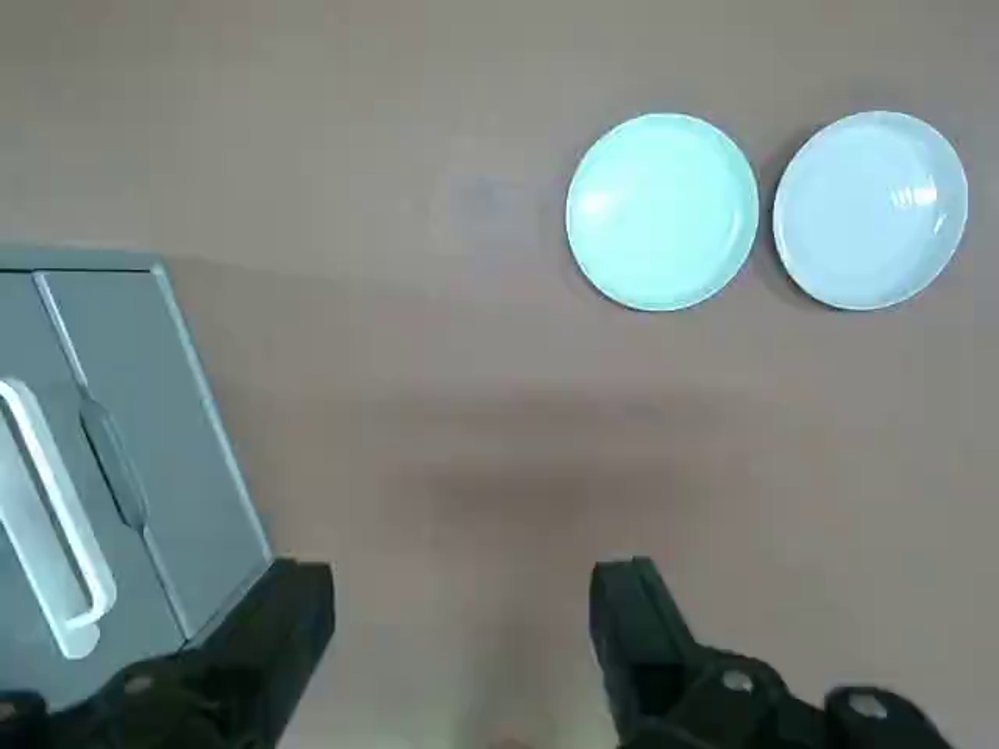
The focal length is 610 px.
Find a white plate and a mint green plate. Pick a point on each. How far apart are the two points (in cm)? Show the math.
White plate: pixel (871, 195), depth ≈ 58.5 cm
Mint green plate: pixel (661, 203), depth ≈ 59.0 cm
Offset in the image plane ≈ 20.6 cm
Depth offset = 59.0 − 58.5 = 0.5 cm
Straight-line distance = √(offset in the image plane² + depth offset²) = √(20.6² + 0.5²) = 20.6 cm
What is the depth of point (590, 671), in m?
0.675
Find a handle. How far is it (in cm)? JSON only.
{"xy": [39, 443], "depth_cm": 37.0}
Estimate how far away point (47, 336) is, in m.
0.438
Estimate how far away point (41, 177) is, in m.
0.592
